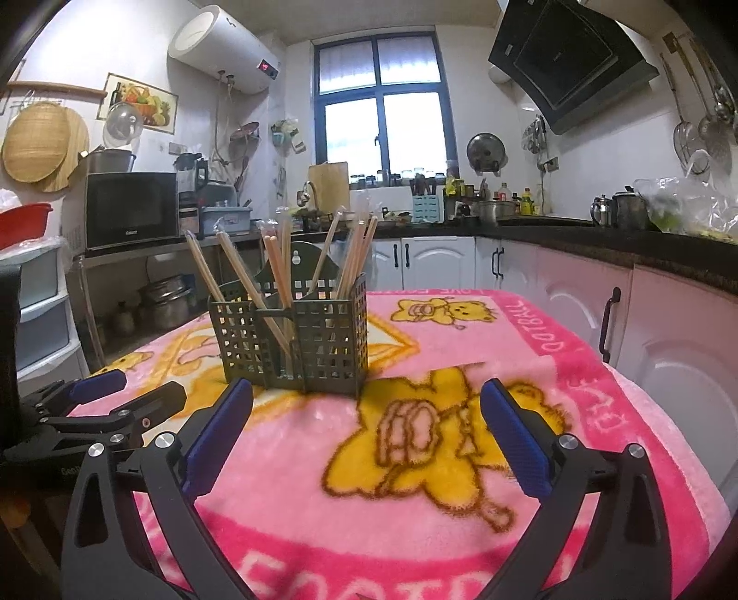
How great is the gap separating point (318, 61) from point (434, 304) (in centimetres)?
267.7

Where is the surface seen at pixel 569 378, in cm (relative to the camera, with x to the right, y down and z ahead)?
(23.9, 8.9, 26.1)

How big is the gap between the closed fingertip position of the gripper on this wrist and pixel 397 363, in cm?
23.5

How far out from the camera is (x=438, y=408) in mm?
257

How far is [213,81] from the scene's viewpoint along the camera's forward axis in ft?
4.33

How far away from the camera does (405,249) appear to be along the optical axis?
152.8 cm

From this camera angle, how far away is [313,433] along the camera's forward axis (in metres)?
0.23

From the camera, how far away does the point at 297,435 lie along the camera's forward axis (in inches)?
8.99

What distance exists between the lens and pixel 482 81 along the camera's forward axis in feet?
5.31

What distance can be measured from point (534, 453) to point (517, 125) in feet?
7.83

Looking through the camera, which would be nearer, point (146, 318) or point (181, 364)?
point (181, 364)

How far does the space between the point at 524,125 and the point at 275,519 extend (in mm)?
2396

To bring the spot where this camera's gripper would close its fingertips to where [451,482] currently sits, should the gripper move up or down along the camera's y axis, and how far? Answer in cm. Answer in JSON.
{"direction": "down", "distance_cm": 9.0}

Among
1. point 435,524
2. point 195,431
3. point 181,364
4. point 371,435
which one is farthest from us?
point 181,364

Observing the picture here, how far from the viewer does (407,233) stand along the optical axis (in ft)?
4.95

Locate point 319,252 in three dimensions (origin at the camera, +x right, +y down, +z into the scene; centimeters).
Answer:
(-5.6, -6.0, 33.2)

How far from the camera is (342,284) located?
272 mm

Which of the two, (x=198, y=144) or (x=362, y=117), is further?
(x=362, y=117)

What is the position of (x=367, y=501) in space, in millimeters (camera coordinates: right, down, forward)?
(1, 134, 157)

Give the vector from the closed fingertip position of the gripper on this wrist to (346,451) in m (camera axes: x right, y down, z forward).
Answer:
(-0.018, 0.085, 0.080)

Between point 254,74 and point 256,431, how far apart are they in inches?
85.12

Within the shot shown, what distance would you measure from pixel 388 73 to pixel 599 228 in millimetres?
2418

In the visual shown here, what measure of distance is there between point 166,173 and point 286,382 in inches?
40.07

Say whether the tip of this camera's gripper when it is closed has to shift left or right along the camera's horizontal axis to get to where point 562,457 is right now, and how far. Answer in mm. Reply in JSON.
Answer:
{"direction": "right", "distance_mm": 52}

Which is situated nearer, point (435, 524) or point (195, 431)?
point (195, 431)

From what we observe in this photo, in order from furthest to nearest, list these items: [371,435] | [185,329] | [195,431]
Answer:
[185,329]
[371,435]
[195,431]

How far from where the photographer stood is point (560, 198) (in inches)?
50.38
